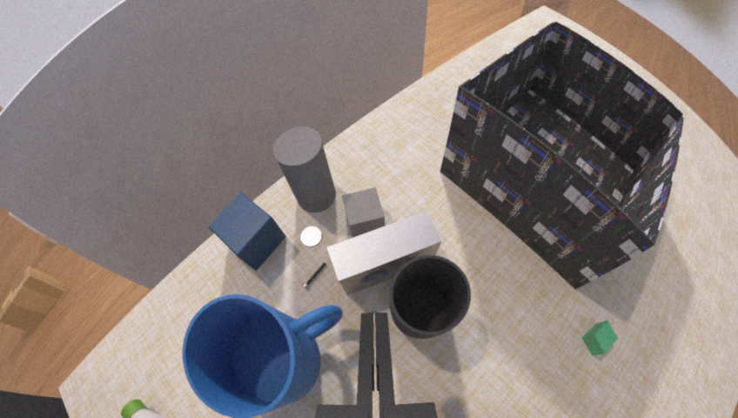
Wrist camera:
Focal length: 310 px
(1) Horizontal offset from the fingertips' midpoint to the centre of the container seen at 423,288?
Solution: approximately 4 centimeters
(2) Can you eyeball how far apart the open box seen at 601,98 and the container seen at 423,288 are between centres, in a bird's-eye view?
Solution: approximately 24 centimeters
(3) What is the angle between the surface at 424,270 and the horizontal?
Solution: approximately 89°
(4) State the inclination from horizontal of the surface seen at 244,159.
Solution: approximately 90°
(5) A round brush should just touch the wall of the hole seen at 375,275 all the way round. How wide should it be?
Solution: approximately 3 centimeters
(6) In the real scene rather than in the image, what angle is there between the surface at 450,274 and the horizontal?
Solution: approximately 90°
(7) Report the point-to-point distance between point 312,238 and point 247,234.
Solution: approximately 7 centimeters
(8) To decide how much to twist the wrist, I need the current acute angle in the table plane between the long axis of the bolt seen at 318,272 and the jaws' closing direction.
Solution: approximately 51°
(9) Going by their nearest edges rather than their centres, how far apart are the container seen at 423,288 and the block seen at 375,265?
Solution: approximately 1 centimeter
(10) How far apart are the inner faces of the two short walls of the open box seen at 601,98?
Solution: approximately 21 centimeters
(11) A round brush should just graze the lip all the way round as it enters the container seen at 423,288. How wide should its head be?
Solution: approximately 5 centimeters
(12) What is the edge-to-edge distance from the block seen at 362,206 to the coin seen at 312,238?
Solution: approximately 3 centimeters
